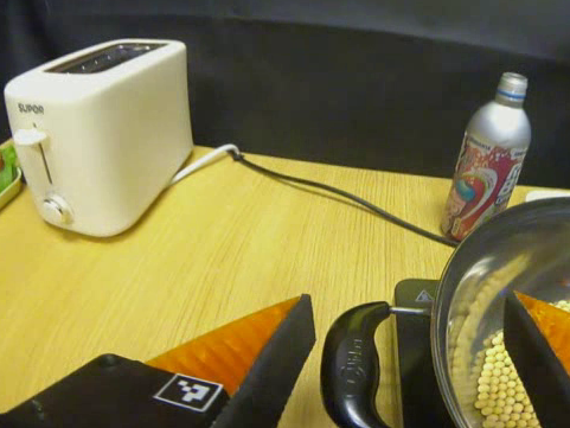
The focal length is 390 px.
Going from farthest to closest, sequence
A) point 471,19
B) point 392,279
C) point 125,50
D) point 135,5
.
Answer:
point 135,5 > point 471,19 > point 125,50 > point 392,279

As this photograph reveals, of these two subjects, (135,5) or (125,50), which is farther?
(135,5)

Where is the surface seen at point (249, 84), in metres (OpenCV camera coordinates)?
(-0.061, -0.208, 0.529)

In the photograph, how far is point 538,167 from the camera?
20.44 inches

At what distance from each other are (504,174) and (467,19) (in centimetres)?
31.8

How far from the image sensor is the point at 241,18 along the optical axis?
476 millimetres

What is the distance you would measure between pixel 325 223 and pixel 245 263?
0.092 metres

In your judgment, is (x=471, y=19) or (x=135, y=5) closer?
(x=471, y=19)

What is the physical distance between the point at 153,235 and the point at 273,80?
31.5 cm

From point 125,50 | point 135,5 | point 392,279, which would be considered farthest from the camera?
point 135,5

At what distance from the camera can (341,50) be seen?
48.0 centimetres

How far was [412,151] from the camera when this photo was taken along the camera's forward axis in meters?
0.555

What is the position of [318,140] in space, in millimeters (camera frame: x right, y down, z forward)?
(48, -124, 560)

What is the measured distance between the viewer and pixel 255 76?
0.521m

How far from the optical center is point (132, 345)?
0.787 ft

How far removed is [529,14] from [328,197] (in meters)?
0.424

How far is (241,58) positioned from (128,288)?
0.392 meters

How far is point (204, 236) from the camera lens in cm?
34.1

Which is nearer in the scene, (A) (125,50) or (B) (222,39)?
(A) (125,50)

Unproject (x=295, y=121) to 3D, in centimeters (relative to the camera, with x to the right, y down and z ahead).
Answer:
(1.3, -15.3, 54.8)

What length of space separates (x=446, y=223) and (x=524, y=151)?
111 millimetres

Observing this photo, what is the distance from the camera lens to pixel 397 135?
1.781 feet

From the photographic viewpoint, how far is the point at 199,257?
319 millimetres
